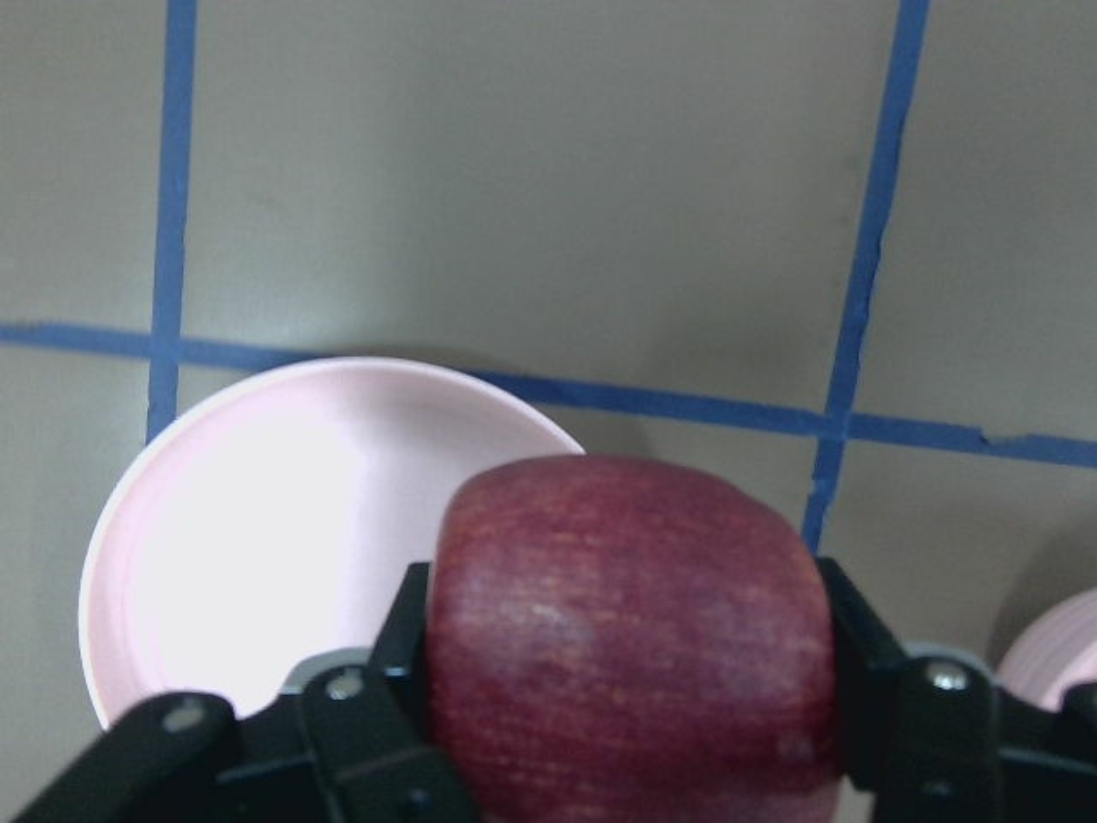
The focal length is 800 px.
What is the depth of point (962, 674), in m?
0.107
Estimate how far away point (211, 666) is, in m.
0.295
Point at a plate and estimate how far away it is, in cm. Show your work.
Position in the image: (257, 539)
Opposite edges: (91, 699), (449, 371)
Apparent size = √((449 - 91)² + (699 - 371)²) = 486 px
Physical size ≈ 16.8 cm
Depth = focal length × physical size / apparent size = 800 × 16.8 / 486 = 27.7 cm
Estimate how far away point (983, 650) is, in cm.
30.8
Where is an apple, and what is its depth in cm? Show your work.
Position in the image: (629, 642)
Opposite edges: (427, 638), (832, 638)
Apparent size = 832 - 427 = 405 px
Physical size ≈ 6.4 cm
Depth = focal length × physical size / apparent size = 800 × 6.4 / 405 = 12.6 cm
